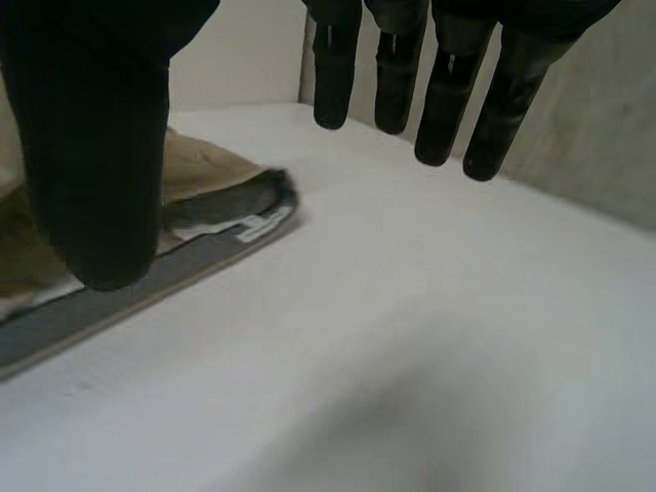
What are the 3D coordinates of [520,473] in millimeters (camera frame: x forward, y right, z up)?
(228, 111, -131)

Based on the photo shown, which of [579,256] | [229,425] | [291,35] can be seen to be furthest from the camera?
[291,35]

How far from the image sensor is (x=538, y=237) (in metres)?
0.508

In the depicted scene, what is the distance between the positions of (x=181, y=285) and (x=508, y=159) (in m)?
0.593

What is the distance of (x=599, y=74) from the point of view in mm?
570

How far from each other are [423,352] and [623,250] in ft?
1.260

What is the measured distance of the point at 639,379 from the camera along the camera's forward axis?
12.03 inches

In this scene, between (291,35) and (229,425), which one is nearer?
(229,425)

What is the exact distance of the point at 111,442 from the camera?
214mm

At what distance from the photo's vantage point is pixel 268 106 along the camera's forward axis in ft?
3.005

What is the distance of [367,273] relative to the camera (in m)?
0.378

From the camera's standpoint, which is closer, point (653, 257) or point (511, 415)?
point (511, 415)

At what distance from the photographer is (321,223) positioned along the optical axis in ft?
1.475

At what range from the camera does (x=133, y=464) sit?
20.4cm

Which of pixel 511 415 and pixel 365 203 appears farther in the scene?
pixel 365 203

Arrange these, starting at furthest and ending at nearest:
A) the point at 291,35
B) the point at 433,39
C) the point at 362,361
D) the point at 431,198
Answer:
the point at 291,35, the point at 433,39, the point at 431,198, the point at 362,361

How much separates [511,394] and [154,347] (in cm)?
24.6

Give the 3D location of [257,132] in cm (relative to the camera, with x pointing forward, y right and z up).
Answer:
(71.5, -11.8, 19.5)

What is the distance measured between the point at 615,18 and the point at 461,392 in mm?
572

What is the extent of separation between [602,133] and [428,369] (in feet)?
1.687

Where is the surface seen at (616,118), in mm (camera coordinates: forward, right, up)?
(569, 416, 177)

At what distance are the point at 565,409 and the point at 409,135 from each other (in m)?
0.633

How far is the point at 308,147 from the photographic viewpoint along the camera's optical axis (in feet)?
2.236
